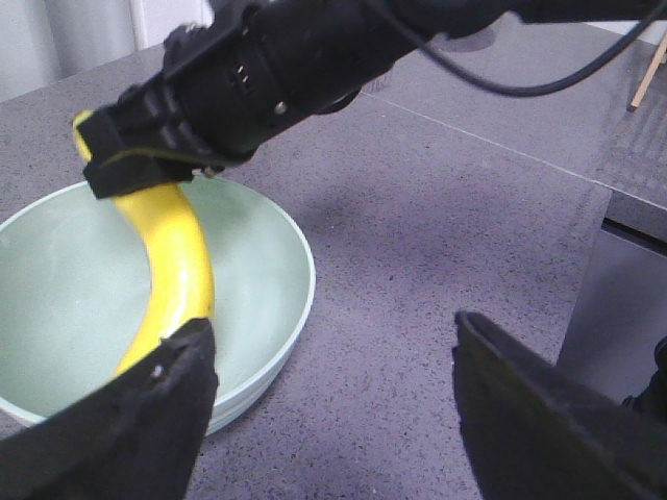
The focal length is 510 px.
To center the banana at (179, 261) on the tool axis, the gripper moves 88 mm left and 53 mm down.
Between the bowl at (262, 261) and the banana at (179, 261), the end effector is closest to the banana.
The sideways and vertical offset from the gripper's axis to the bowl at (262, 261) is 48 mm left and 80 mm down.
